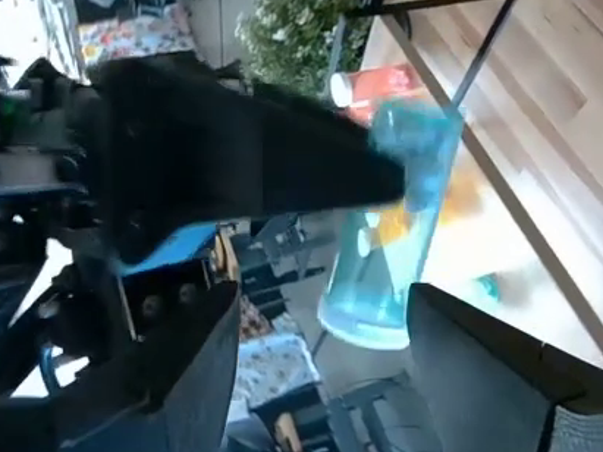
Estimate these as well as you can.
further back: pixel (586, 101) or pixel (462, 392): Pixel (586, 101).
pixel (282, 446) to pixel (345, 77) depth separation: 249 cm.
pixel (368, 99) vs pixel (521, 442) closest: Pixel (521, 442).
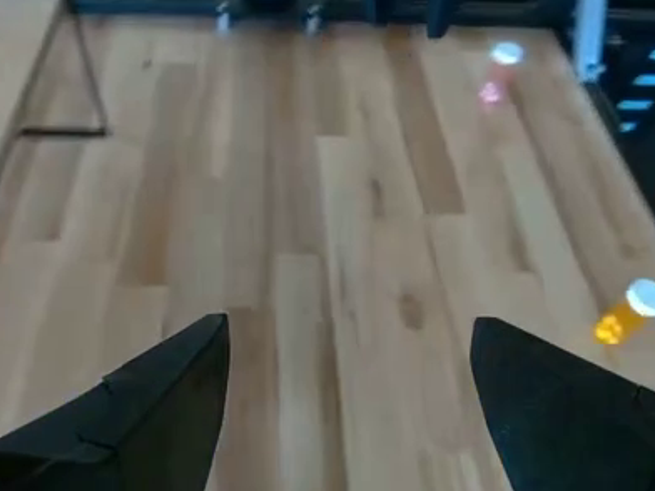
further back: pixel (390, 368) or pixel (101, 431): Pixel (390, 368).
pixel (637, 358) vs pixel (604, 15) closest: Pixel (637, 358).
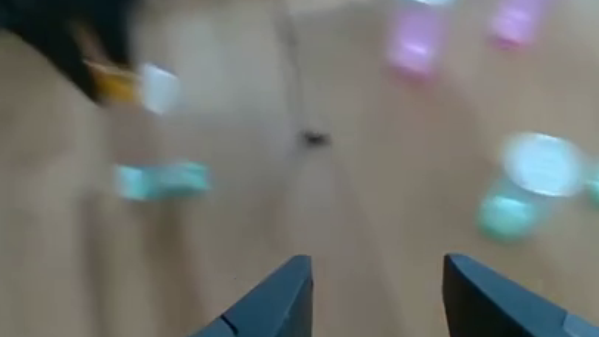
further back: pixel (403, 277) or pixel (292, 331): Pixel (403, 277).
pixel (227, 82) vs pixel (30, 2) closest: Pixel (30, 2).
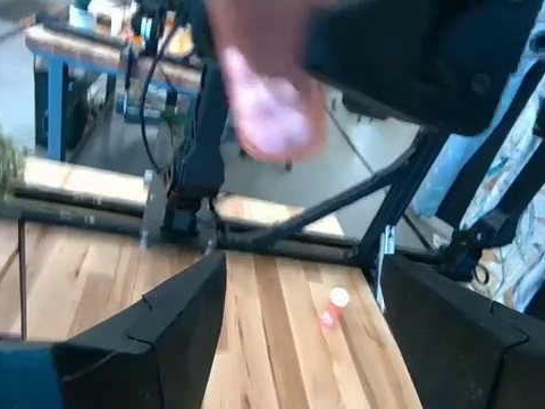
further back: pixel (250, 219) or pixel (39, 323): Pixel (250, 219).
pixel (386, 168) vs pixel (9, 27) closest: Pixel (386, 168).
